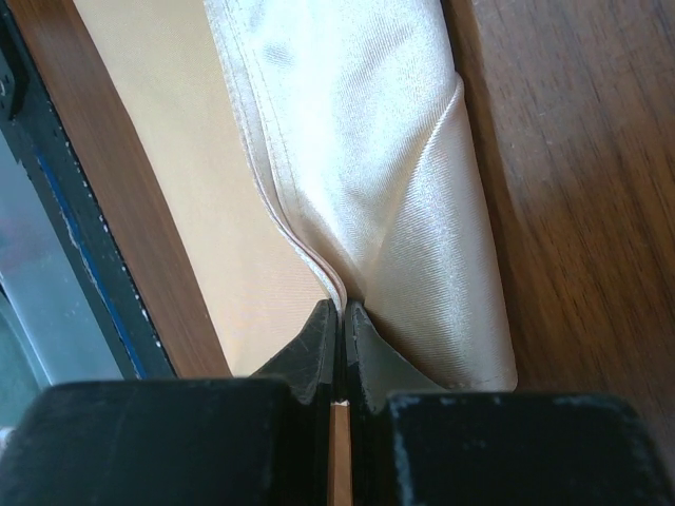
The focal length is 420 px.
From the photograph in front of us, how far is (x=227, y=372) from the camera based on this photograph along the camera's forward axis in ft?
0.817

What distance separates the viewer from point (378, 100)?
11.1cm

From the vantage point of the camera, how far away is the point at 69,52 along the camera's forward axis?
0.242 metres

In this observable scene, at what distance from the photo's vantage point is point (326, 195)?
0.439 ft

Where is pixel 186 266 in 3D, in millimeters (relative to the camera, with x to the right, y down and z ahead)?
(-92, 4, 237)

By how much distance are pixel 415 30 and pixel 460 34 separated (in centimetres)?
1.1

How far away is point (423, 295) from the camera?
0.116 metres

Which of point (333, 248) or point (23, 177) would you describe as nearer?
point (333, 248)

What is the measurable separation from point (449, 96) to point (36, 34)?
0.298 meters

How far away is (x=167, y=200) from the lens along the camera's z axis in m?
0.214

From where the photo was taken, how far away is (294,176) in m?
0.140

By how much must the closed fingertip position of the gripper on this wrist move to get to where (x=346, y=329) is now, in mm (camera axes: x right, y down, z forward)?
(2, 2, -30)

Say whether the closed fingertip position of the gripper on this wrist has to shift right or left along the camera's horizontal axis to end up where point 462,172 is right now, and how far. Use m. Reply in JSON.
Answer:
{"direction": "right", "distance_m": 0.031}

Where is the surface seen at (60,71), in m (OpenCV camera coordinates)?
(-0.181, -0.120, 0.260)

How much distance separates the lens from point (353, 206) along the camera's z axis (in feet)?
0.419

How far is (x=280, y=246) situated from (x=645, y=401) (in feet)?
0.411

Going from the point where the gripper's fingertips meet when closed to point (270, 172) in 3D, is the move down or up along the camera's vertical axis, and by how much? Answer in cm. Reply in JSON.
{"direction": "up", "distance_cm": 4.8}

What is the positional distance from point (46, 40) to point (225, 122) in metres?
0.190

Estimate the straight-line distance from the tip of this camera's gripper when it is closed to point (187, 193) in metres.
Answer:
0.103

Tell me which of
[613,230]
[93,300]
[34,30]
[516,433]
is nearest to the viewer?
[516,433]

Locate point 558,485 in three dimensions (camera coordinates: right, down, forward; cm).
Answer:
(1.5, 1.6, 2.9)

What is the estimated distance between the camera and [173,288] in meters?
0.259

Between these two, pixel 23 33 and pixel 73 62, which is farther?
pixel 23 33

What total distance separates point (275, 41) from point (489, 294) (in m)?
0.099

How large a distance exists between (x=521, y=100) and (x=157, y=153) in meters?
0.174

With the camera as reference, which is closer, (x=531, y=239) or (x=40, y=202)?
(x=531, y=239)

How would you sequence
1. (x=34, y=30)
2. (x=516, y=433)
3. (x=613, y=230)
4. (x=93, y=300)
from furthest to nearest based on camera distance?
1. (x=93, y=300)
2. (x=34, y=30)
3. (x=613, y=230)
4. (x=516, y=433)
